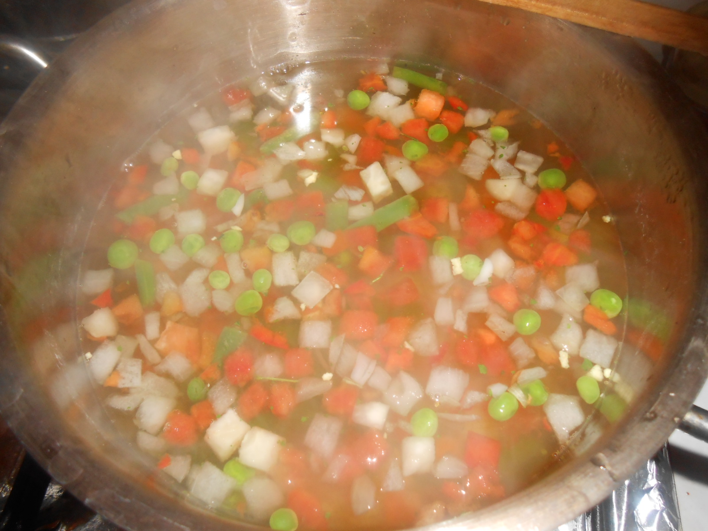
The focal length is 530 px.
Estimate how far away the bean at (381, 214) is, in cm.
21.9
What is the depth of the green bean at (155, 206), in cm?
22.1
